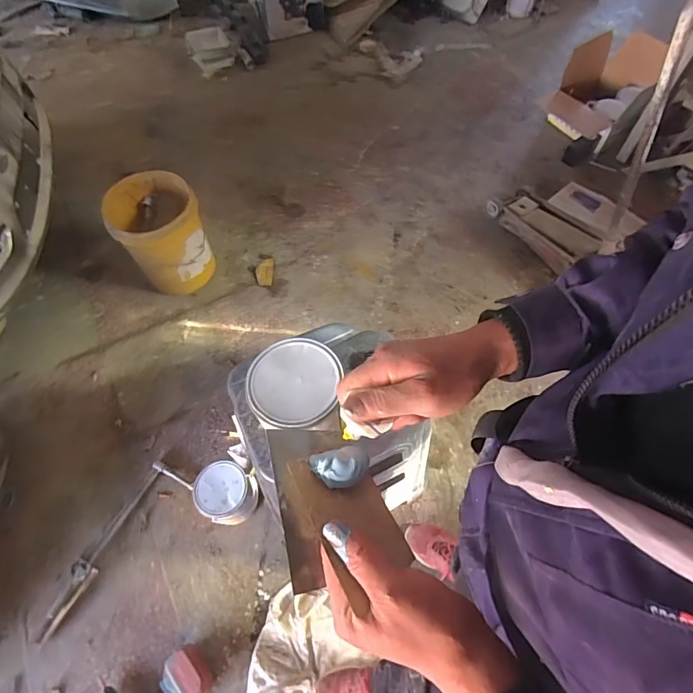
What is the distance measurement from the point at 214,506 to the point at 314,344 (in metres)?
0.733

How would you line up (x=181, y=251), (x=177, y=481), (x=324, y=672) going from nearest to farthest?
1. (x=324, y=672)
2. (x=177, y=481)
3. (x=181, y=251)

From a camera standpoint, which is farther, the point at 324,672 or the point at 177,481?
the point at 177,481

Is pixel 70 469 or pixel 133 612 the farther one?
pixel 70 469

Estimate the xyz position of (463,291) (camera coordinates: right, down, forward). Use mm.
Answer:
(458, -217, 1736)

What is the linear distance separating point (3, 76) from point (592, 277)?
2.144 m

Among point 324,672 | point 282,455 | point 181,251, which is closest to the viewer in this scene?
point 282,455

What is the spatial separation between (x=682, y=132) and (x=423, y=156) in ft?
3.345

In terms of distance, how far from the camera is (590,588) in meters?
0.214

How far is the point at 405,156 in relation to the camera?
2047 mm

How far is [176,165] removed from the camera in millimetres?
2025

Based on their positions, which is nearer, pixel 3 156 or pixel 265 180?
pixel 3 156

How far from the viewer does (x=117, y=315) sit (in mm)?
1739

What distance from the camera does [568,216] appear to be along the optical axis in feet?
5.769

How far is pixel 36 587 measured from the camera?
1311 mm

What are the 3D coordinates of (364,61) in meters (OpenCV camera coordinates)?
(0.094, -1.511, 2.349)

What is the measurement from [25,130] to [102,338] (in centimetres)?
83.3

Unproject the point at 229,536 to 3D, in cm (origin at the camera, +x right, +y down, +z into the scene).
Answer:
(-35.5, 57.4, 133.8)

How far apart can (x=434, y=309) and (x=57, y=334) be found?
4.818 ft

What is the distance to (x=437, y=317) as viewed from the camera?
5.582 feet

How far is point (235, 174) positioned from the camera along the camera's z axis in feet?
6.674

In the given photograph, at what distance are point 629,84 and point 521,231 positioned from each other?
0.931 m

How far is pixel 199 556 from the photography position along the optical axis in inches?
51.67
